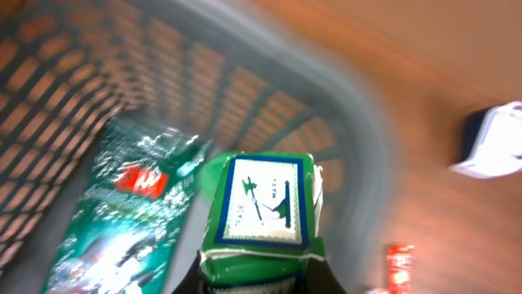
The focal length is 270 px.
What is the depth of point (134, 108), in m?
0.361
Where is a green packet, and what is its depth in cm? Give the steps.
Pixel: (117, 248)
Opposite edges: (80, 201), (179, 234)
Apparent span = sqrt((179 - 80)^2 + (234 - 201)^2) = 104 px
True span ≈ 13.0 cm
Depth = focal length * true span / apparent span = 270 * 13.0 / 104 = 33.8 cm
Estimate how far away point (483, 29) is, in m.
0.458
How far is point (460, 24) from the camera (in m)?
0.462
